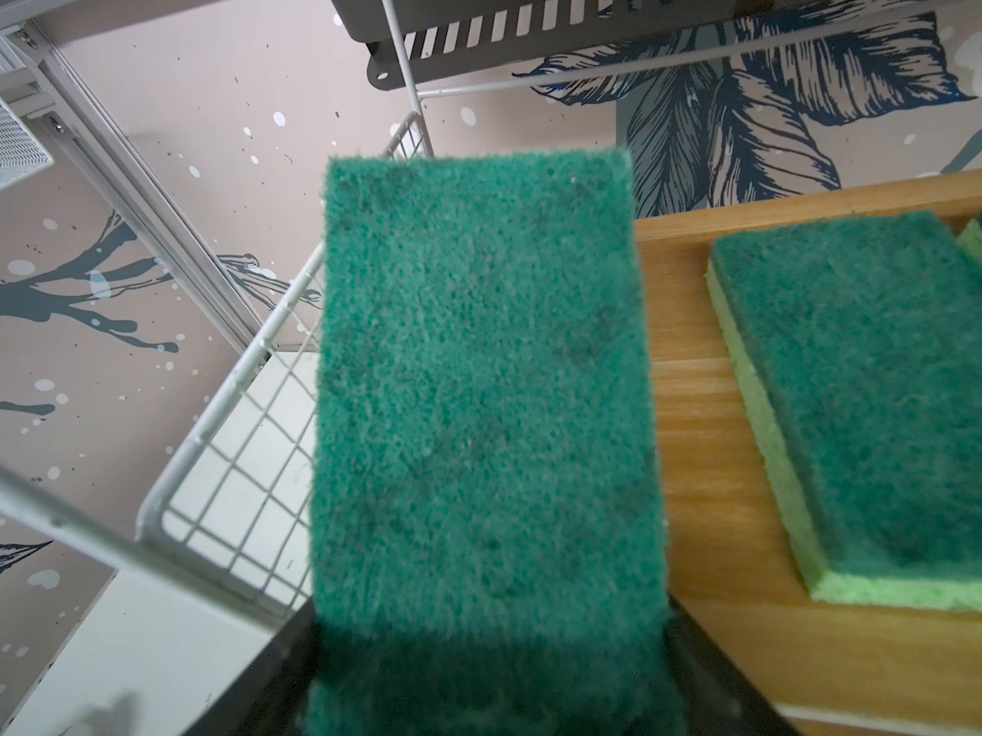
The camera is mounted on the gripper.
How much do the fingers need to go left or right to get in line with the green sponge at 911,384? 10.7 cm right.
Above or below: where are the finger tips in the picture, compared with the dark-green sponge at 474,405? The finger tips appear below the dark-green sponge at 474,405 in the picture.
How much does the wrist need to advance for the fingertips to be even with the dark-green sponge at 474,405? 0.6 cm ahead.
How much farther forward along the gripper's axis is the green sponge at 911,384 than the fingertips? 2.7 cm ahead.
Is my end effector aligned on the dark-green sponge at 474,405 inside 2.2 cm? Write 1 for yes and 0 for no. 0
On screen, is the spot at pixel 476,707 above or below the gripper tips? In the image, the spot at pixel 476,707 is below the gripper tips.
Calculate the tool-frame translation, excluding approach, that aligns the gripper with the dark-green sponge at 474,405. It's 0.2 cm left and 4.5 cm up.
